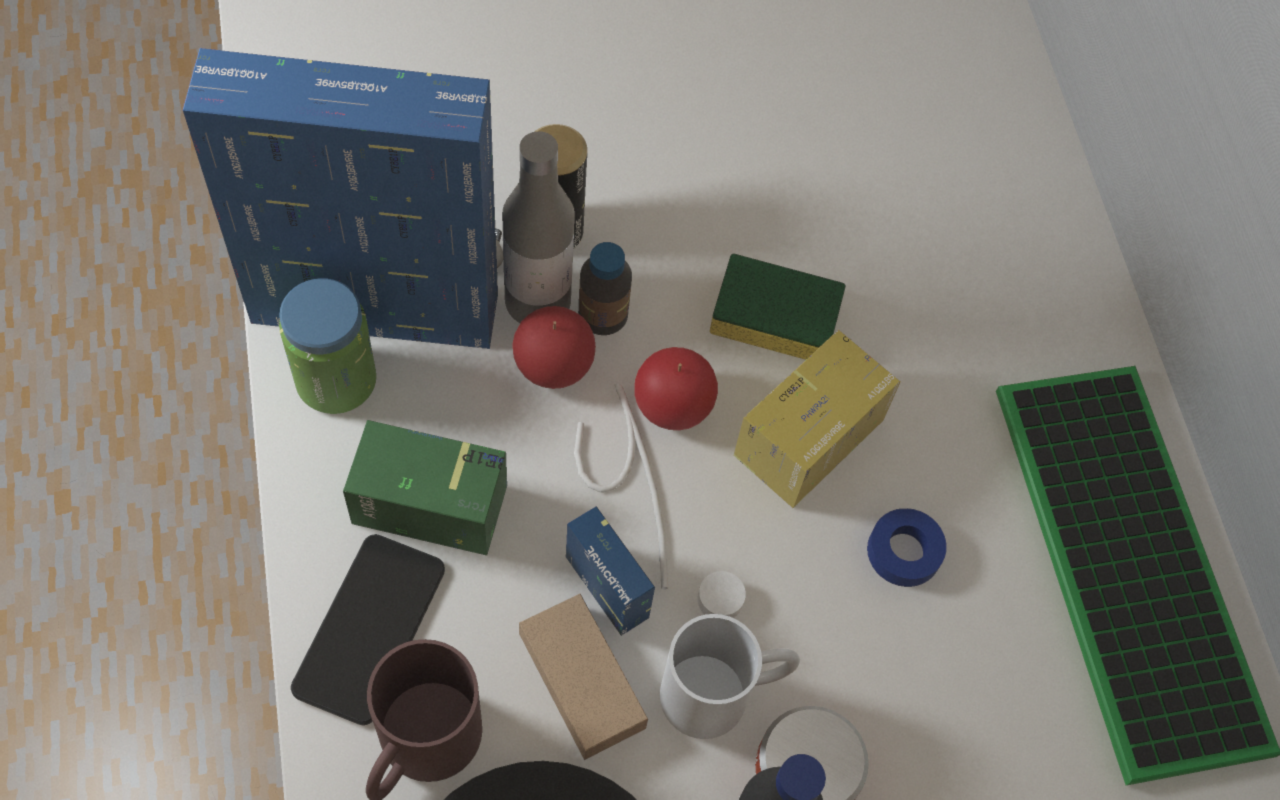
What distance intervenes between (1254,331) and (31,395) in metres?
1.53

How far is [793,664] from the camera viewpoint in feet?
4.01

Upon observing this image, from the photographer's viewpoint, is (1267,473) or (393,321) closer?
(1267,473)

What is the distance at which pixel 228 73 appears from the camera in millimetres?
1146

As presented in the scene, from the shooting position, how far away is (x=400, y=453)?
1.28m

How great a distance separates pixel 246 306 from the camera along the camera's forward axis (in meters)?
1.38

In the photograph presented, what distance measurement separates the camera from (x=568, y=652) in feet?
4.11

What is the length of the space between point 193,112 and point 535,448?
410mm

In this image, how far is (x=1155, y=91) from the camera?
1.39 metres

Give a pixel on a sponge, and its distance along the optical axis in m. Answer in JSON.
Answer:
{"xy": [776, 307], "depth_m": 1.404}

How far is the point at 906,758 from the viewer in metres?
1.26

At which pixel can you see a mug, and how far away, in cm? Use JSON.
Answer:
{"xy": [423, 711], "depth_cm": 124.9}

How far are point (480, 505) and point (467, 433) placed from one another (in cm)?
12.1

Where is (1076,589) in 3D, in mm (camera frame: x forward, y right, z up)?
(1319, 364, -158)

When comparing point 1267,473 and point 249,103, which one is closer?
point 249,103

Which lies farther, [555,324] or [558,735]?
[555,324]

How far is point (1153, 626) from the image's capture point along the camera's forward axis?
4.282ft

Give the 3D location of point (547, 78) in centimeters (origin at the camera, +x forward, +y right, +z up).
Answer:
(154.6, -9.0, 31.4)

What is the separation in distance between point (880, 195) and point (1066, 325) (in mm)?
213
